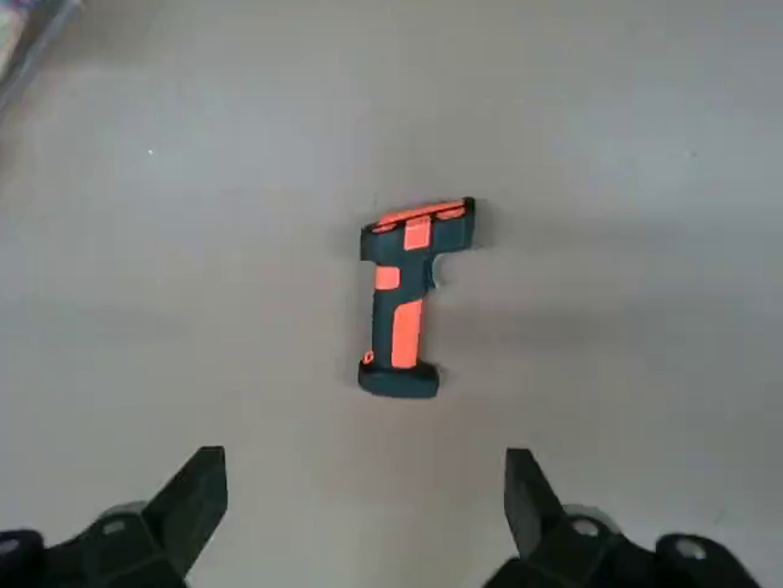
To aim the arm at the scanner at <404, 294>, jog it 13 mm right and 21 mm up.
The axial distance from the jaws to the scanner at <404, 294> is 277 mm.
